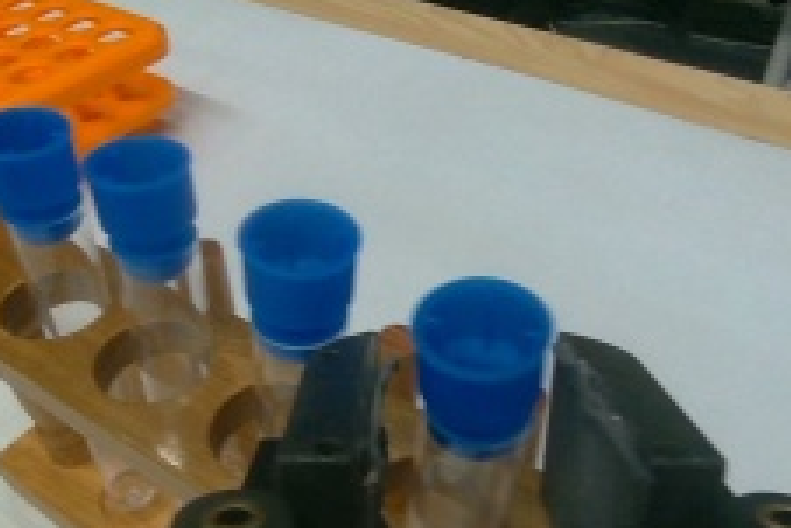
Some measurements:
Question: open gripper how much for the blue screw cap @ (x=138, y=169)? I need it in mm.
Answer: 14

Question: please estimate depth for the blue screw cap @ (x=138, y=169)
I need it in mm.
Answer: 119

